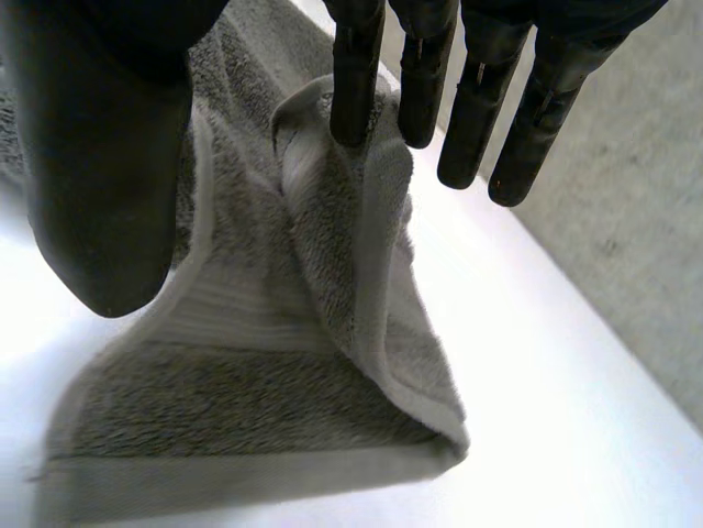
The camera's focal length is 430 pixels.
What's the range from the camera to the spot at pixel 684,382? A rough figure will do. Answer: Roughly 0.56 meters from the viewpoint.
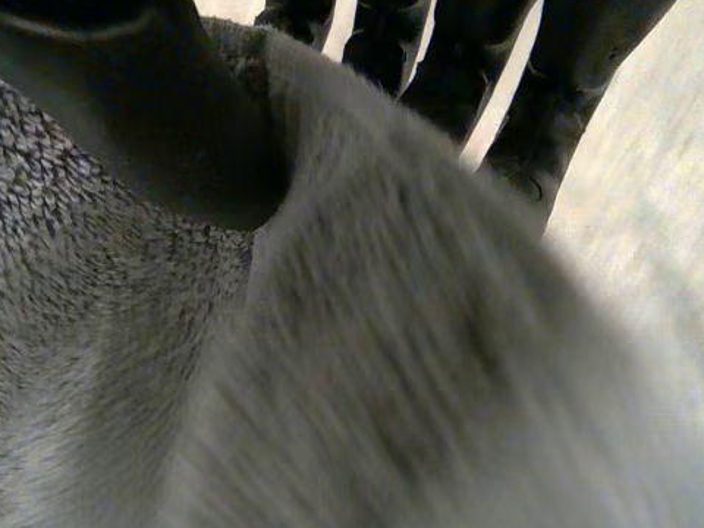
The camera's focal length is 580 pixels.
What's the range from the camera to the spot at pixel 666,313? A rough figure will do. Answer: Roughly 0.60 meters from the viewpoint.
